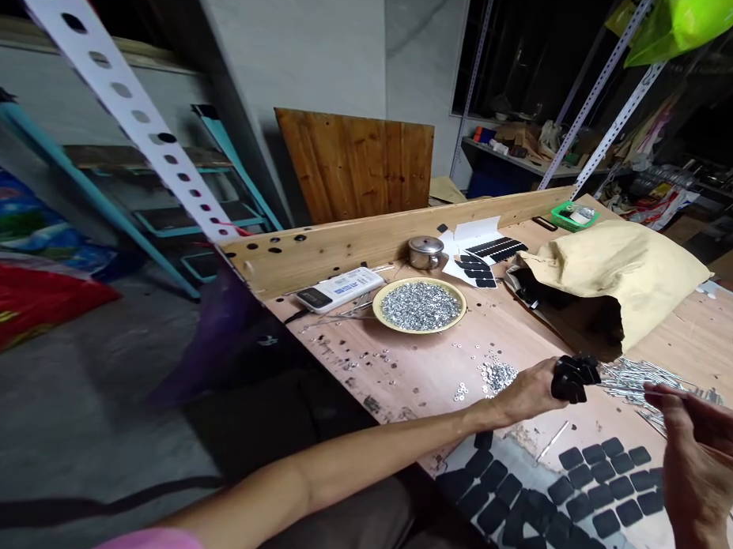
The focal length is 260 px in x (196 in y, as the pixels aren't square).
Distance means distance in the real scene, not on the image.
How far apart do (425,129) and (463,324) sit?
4.277ft

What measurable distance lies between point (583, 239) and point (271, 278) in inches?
29.70

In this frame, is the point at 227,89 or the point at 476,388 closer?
the point at 476,388

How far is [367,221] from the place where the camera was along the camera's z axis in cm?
57.8

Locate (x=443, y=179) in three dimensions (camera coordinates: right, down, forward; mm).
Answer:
(472, -876, 1751)

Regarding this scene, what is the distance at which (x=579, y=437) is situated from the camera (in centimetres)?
31.6

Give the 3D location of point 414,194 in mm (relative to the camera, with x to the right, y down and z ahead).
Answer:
(251, -635, 1581)

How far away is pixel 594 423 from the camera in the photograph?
32.5 cm

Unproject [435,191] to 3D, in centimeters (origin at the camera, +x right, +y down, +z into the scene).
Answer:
(41.0, -74.1, 172.5)

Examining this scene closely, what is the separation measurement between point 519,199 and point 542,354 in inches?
26.07

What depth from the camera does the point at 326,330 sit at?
0.57 meters

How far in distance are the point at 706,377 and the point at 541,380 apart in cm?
57.1

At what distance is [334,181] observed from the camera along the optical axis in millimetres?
1361

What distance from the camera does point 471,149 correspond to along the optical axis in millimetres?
1870

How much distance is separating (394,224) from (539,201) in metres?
0.65

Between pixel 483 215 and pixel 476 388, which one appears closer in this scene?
pixel 476 388

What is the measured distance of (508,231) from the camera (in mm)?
823

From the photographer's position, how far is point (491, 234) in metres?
0.81

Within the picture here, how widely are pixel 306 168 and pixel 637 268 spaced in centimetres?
128.9

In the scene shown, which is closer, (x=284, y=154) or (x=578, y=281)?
(x=578, y=281)

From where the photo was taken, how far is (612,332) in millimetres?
412

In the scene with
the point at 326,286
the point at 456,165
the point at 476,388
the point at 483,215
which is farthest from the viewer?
the point at 456,165

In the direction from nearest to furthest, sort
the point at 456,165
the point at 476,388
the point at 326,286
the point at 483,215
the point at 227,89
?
the point at 476,388, the point at 326,286, the point at 483,215, the point at 227,89, the point at 456,165
